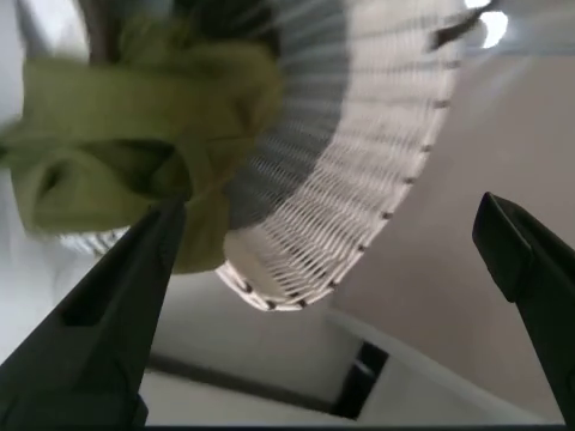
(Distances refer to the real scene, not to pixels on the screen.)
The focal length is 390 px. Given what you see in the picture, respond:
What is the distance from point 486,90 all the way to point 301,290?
2.910 feet

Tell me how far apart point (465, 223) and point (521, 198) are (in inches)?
5.04

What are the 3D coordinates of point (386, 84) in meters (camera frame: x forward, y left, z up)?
(0.393, -0.102, 0.135)

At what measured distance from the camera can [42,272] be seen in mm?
639

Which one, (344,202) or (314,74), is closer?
(344,202)

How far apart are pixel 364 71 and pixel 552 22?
968 mm

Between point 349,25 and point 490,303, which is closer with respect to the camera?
point 349,25

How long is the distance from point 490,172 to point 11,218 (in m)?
0.948

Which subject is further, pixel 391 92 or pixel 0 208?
pixel 0 208

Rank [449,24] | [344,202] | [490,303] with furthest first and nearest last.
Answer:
1. [490,303]
2. [344,202]
3. [449,24]

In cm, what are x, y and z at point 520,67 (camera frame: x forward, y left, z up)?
(94.5, -58.9, 37.4)

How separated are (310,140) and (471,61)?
0.798 metres

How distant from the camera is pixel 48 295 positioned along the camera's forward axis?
655mm

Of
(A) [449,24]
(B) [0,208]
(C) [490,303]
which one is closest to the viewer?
(A) [449,24]

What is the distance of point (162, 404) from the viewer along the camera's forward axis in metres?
0.737

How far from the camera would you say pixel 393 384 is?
106.5 cm

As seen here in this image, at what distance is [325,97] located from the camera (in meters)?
0.470

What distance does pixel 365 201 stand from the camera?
38.4cm

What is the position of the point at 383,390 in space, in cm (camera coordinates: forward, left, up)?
(107.5, -27.3, -49.5)

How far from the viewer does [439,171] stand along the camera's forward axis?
96.9 cm

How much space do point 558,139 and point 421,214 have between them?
1.117ft

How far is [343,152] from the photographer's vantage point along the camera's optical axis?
0.435 meters

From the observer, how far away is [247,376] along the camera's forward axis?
942mm
